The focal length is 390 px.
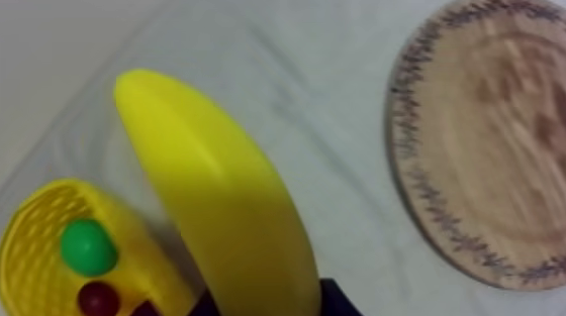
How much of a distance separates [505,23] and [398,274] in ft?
0.955

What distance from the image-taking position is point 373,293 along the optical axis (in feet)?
1.210

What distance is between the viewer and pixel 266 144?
40.7 cm

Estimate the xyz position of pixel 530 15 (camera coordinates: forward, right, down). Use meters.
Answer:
(0.352, 0.277, -0.160)

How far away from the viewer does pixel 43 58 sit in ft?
1.254

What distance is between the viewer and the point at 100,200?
332mm

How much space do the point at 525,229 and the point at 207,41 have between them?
0.401 meters

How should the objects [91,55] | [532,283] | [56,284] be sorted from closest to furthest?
[532,283], [56,284], [91,55]

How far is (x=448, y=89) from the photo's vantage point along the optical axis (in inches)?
14.44

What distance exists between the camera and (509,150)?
0.351 m

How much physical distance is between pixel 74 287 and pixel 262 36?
1.179 ft

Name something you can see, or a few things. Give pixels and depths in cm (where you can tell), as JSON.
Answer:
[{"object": "green fruit", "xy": [86, 246], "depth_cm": 36.7}, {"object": "yellow basket", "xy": [28, 282], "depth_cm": 35.5}, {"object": "yellow banana", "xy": [225, 230]}, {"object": "small red fruit", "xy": [98, 299], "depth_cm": 37.6}]

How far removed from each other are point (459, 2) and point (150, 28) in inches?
14.32

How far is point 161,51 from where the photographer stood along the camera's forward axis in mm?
442

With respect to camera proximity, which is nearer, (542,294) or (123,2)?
(542,294)

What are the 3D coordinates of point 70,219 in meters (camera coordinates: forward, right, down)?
(0.376, -0.230, 0.066)

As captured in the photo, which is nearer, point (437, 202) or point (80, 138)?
point (437, 202)

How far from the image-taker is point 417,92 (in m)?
0.373
